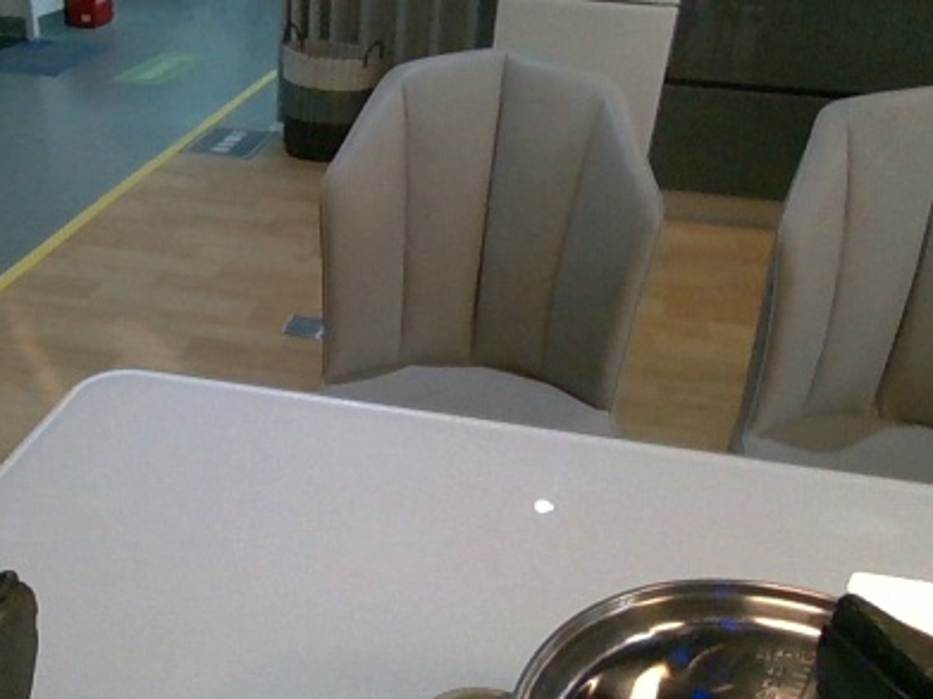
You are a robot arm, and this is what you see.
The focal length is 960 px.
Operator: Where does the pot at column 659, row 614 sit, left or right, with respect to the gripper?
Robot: right
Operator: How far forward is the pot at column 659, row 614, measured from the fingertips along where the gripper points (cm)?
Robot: 24.1 centimeters
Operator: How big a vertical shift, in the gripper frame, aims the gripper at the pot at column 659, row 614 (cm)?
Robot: 21.7 centimeters down
